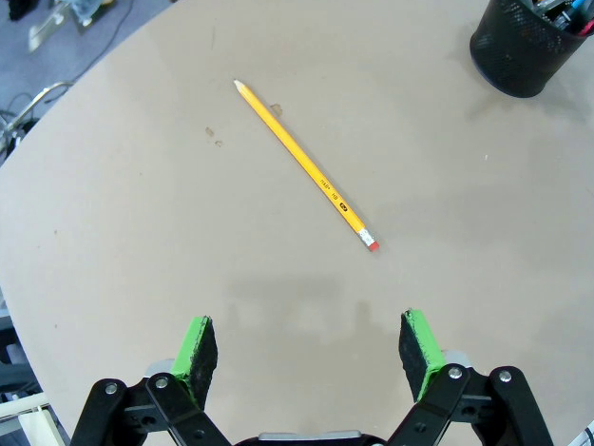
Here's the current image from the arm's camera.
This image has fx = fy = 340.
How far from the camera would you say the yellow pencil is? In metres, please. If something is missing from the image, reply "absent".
0.251 meters
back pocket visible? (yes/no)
No
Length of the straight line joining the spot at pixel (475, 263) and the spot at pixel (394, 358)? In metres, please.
0.091 meters
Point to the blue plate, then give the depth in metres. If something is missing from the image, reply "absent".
absent
